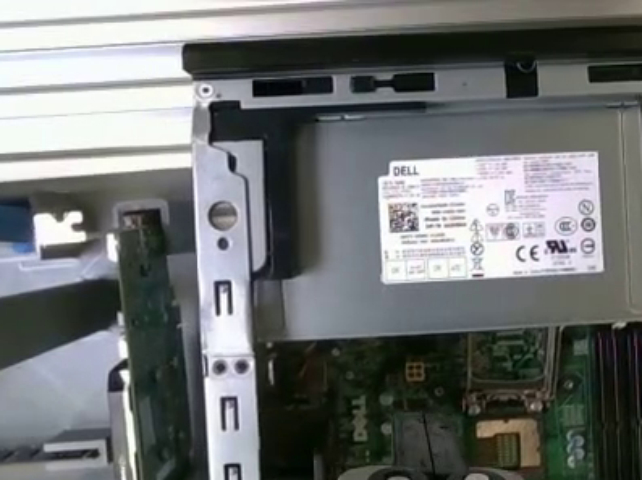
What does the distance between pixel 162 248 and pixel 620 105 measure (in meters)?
0.236

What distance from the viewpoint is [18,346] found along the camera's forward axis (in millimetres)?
288

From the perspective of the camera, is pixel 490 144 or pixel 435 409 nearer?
pixel 490 144

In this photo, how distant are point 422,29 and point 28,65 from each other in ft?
0.769

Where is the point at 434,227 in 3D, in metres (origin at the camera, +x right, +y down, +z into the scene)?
(0.040, -0.004, 0.220)

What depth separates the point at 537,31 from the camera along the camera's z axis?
206mm

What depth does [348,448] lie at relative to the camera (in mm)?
367

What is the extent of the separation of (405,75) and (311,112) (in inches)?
1.32

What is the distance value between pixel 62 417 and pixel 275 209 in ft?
0.820

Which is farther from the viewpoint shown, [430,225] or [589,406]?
[589,406]

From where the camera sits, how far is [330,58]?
21.1 cm

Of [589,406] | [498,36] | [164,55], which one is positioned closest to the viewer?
[498,36]

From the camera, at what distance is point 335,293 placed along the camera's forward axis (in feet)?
0.731

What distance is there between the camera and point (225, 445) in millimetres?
211

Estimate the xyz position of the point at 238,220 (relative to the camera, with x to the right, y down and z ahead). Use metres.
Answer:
(-0.026, -0.006, 0.210)

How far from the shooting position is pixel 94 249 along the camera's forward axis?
38.4 centimetres

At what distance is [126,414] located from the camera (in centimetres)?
31.0

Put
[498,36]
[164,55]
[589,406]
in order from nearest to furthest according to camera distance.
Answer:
1. [498,36]
2. [589,406]
3. [164,55]

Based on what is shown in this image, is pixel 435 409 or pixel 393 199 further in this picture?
pixel 435 409

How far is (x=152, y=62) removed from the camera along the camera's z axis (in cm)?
38.6

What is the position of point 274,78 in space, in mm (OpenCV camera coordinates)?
(-15, -53, 213)

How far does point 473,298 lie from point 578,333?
0.169 m

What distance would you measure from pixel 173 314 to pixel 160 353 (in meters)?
0.027
